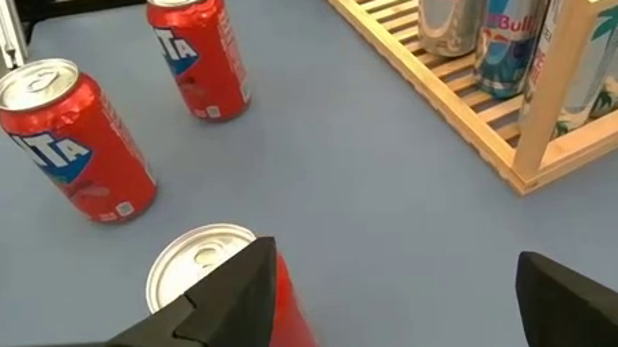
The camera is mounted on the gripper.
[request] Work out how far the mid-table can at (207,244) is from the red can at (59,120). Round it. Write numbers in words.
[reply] Six inches.
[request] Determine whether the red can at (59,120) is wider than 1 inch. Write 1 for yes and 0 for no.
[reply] 1
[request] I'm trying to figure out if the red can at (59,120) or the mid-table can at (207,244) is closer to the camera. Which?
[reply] The mid-table can.
